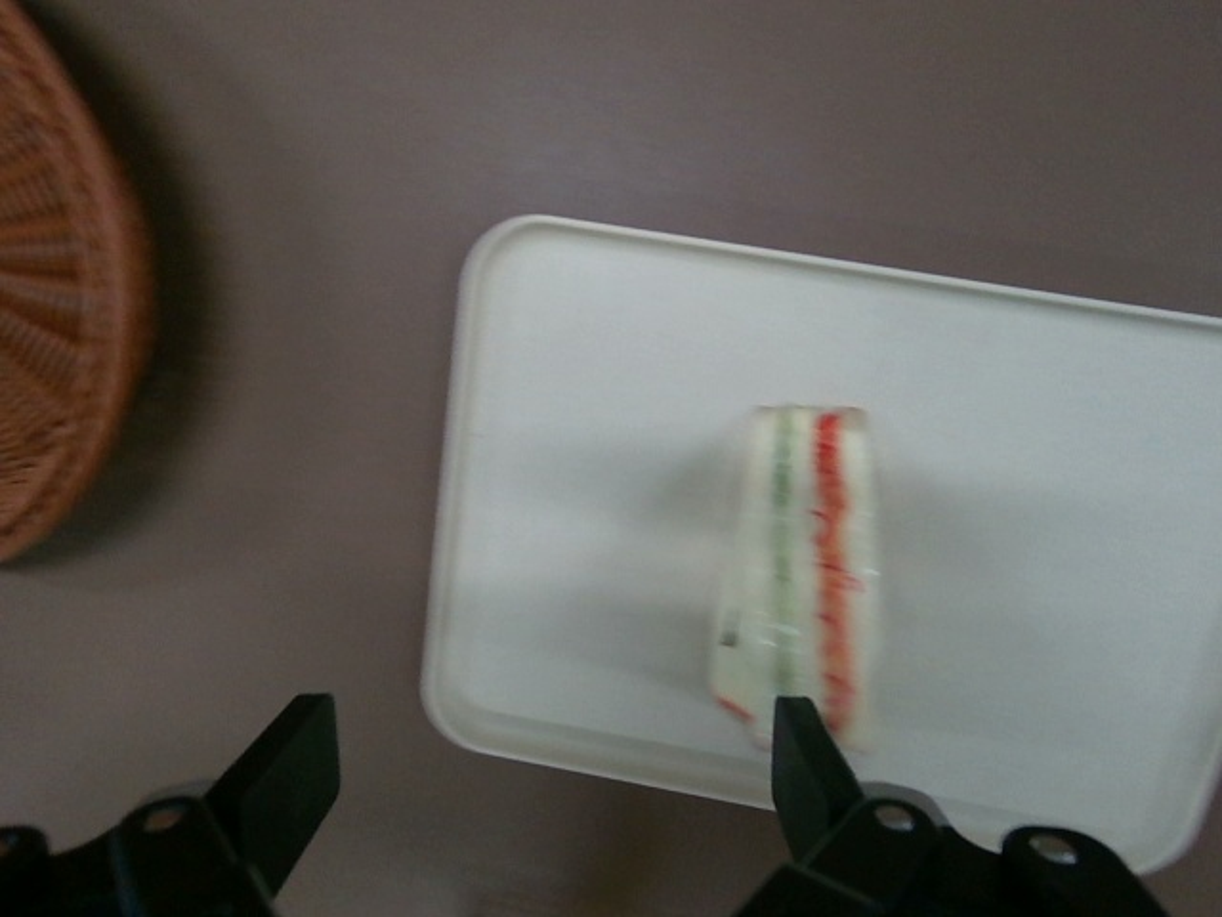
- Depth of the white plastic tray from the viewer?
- 32.6 cm
